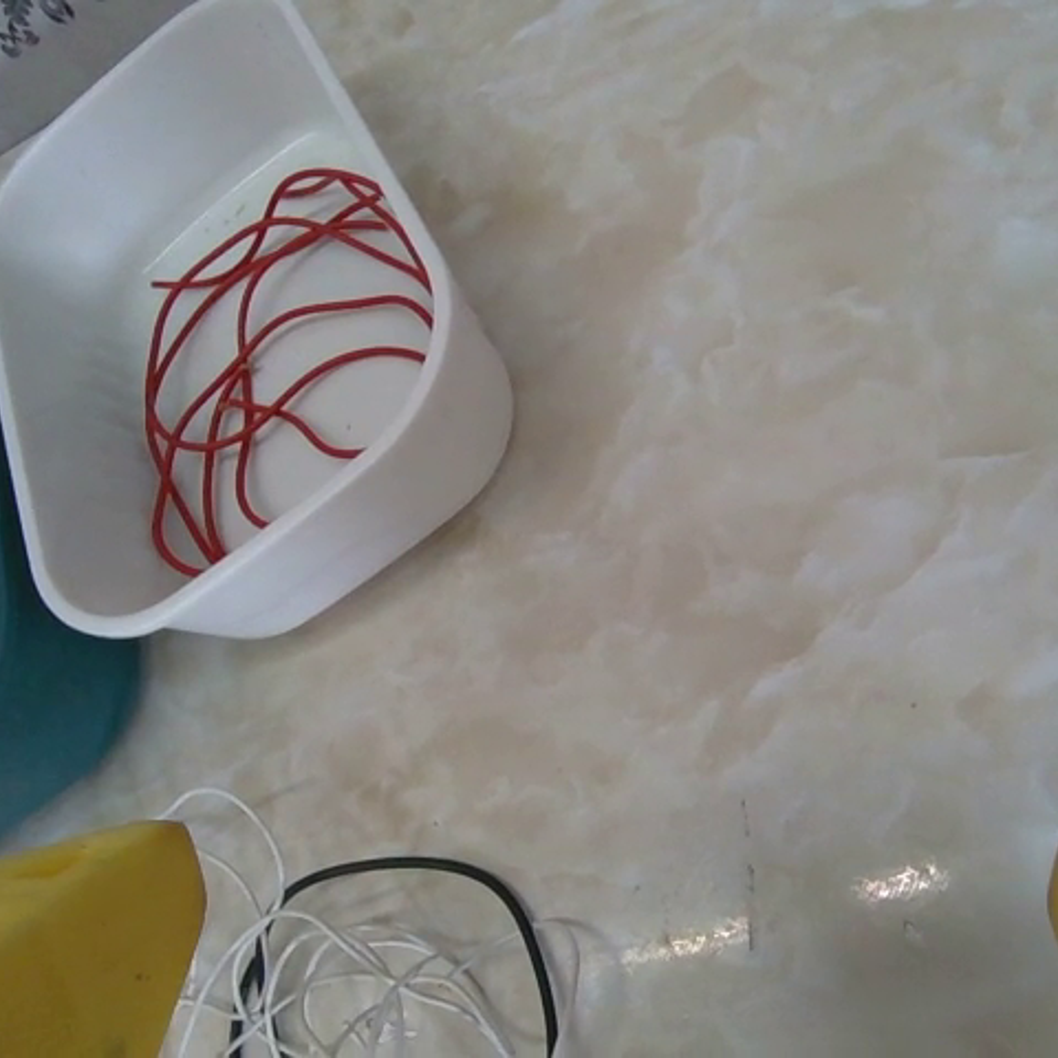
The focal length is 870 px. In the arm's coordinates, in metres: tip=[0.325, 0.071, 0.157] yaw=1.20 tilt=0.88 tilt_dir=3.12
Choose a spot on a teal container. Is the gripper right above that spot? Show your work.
Teal container: pixel (40, 695)
Where the gripper would land: (842, 863)
Gap right in the image ≈ -0.241 m
Gap up in the image ≈ 0.051 m
Image right, in the arm's axes = (cos(yaw), sin(yaw)) = (cos(1.20), sin(1.20)) = (0.362, 0.932)
Image up, in the arm's axes = (-sin(yaw), cos(yaw)) = (-0.932, 0.362)
Move = gap right × image right + gap up × image up = -0.241 × (0.362, 0.932) + 0.051 × (-0.932, 0.362) = (-0.135, -0.206) m
Goal = tip + move = (0.325, 0.071) + (-0.135, -0.206) = (0.190, -0.135) m
Distance to move = √((-0.135)² + (-0.206)²) = 0.246 m
Lined up (within 0.02 m)? 0.246 ≥ 0.02, so no
